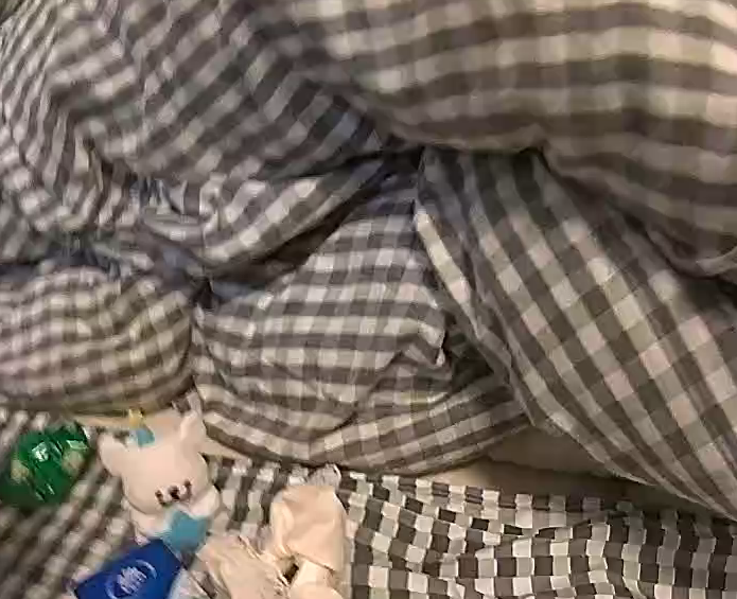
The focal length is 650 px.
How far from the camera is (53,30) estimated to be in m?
0.33

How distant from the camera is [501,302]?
0.28 meters

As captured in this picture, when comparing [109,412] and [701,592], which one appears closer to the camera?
[701,592]

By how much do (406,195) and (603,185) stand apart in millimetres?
140

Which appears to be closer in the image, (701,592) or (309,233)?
(701,592)

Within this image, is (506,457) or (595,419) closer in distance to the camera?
(595,419)

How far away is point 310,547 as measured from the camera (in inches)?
10.81

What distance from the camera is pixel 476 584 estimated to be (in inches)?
11.44

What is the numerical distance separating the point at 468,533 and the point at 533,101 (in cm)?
21.7

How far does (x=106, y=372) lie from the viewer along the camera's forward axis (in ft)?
1.29

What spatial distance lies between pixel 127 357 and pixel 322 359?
0.13 meters

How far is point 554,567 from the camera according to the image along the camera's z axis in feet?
0.96

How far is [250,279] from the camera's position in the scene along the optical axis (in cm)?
39.1

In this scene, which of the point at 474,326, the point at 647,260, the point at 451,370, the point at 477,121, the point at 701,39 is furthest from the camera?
the point at 451,370

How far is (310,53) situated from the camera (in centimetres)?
29.2

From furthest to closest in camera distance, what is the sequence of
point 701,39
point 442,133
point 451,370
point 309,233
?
point 309,233 > point 451,370 > point 442,133 > point 701,39

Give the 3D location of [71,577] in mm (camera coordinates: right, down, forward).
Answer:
(-153, 135, 287)

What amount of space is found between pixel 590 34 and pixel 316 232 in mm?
219

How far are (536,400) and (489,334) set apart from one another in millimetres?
40

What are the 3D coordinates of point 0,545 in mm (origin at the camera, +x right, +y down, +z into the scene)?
(-206, 127, 303)

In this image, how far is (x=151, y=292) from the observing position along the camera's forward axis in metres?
0.40

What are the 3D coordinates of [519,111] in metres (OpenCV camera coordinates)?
(0.054, -0.071, 0.231)

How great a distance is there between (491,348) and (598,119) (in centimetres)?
12.7
